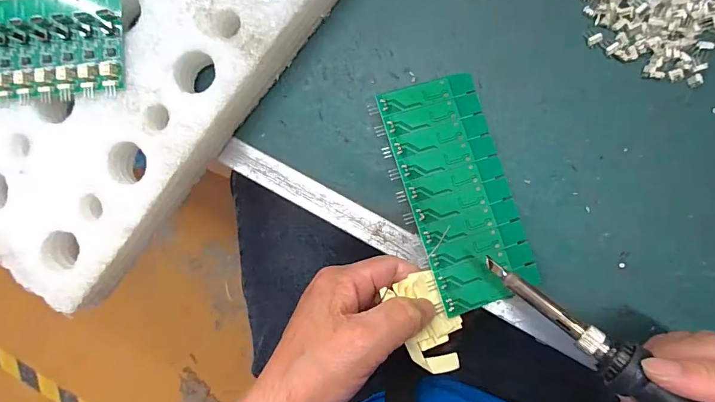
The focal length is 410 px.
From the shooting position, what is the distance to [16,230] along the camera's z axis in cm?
26.9

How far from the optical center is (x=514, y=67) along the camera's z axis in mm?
259

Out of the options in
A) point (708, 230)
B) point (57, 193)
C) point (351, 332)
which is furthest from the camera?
point (57, 193)

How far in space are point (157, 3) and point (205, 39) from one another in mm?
37

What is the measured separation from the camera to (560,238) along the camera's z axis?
25.1cm

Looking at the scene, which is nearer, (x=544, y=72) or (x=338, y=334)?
(x=338, y=334)

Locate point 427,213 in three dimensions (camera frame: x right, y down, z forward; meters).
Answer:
(0.042, 0.007, 0.246)

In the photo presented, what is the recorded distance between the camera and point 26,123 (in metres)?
0.265

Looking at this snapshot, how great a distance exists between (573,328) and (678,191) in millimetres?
125

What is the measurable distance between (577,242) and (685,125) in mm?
95

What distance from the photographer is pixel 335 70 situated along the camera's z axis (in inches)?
10.74

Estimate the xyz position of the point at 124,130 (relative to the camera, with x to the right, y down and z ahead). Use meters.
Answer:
(-0.142, -0.043, 0.258)

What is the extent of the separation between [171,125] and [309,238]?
6.83 inches

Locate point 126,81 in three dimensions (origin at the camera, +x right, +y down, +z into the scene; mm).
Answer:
(-138, -72, 255)

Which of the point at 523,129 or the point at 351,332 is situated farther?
the point at 523,129

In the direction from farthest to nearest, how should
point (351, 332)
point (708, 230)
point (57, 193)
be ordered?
point (57, 193) → point (708, 230) → point (351, 332)

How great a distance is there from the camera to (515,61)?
25.9 cm

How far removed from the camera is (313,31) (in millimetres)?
273

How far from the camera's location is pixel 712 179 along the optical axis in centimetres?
24.0

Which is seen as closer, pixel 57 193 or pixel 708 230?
pixel 708 230

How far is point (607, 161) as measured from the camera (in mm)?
248

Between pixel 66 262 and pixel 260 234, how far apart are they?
15.7 cm

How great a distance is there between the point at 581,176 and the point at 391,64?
0.139m
